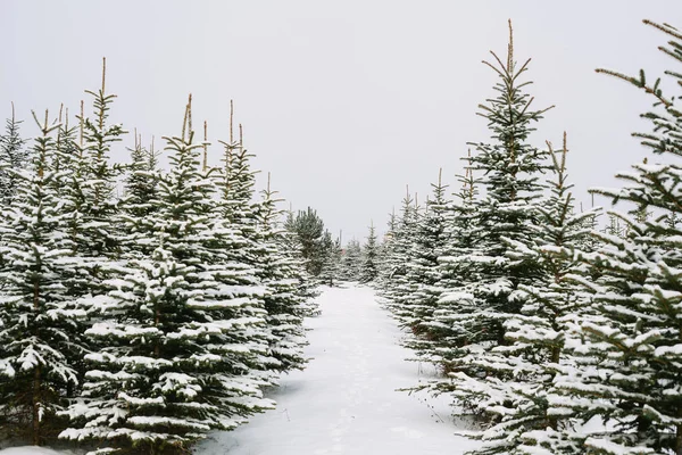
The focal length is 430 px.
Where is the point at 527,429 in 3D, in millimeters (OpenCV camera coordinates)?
(2556, 2758, 5945)

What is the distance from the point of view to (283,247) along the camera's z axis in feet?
56.0

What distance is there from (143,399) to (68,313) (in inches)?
79.6

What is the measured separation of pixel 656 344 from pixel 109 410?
7724 millimetres

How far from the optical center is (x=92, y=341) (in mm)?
8492

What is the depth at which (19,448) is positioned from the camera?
288 inches

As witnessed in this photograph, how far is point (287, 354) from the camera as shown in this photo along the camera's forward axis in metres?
12.2

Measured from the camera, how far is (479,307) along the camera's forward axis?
30.4ft

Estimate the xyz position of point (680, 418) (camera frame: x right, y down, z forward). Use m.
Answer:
(3.04, 1.71, 3.90)

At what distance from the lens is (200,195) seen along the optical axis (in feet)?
27.5

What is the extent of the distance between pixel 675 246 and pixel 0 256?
986 cm

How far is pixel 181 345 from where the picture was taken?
7699mm

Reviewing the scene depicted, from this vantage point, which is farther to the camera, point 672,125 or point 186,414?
point 186,414

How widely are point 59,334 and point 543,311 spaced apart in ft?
27.9

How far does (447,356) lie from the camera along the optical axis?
1063 cm

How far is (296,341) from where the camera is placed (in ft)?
42.4

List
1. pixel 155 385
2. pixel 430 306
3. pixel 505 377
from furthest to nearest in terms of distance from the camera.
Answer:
pixel 430 306 → pixel 505 377 → pixel 155 385

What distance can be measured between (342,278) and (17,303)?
4952 centimetres

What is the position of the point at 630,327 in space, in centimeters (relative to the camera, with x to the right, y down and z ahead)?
(296, 102, 446)

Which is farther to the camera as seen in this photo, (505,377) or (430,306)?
(430,306)

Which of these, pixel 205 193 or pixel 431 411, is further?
pixel 431 411

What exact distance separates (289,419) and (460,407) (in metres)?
4.43

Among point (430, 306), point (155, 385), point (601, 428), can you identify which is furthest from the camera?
point (430, 306)
